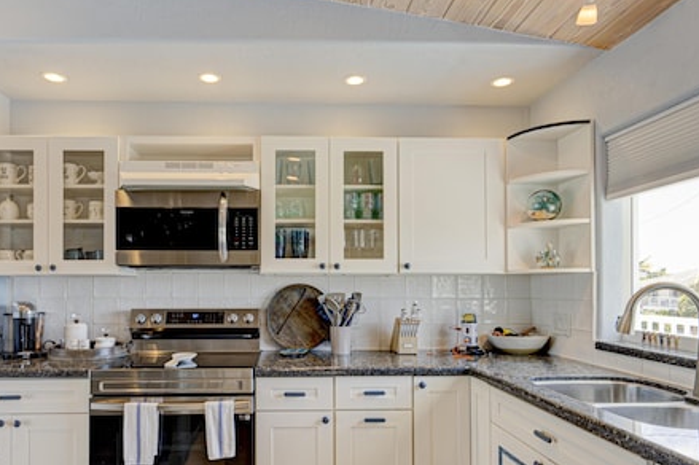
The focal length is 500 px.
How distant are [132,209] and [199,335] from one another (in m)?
0.83

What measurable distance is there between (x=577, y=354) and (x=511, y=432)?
0.81 m

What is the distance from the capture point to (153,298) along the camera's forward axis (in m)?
2.94

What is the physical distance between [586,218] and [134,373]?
2.33 m

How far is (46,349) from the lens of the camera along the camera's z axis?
8.93ft

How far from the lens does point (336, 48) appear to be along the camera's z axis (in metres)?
2.44

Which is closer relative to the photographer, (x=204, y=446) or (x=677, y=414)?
(x=677, y=414)

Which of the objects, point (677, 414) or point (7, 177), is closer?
point (677, 414)

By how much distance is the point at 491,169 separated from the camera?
299cm

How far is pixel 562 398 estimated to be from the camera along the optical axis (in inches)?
70.3

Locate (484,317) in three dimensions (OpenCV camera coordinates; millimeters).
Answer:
(836, 542, 3209)

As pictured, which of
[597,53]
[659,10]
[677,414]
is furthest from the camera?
[597,53]

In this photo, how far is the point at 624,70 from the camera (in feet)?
8.01

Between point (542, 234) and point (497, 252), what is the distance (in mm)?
281

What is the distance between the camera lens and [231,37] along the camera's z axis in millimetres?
2337

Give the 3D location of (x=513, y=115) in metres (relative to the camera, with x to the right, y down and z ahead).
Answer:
(1.02, -0.72, 3.35)

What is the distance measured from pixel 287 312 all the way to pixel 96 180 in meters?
1.35

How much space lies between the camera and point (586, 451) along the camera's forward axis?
5.15 feet

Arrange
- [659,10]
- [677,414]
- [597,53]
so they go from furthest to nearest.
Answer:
1. [597,53]
2. [659,10]
3. [677,414]

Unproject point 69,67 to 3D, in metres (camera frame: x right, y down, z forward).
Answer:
(-1.44, -0.84, 2.52)

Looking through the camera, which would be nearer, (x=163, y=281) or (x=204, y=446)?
(x=204, y=446)

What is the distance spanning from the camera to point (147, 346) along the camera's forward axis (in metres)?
2.83

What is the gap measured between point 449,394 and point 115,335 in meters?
1.96
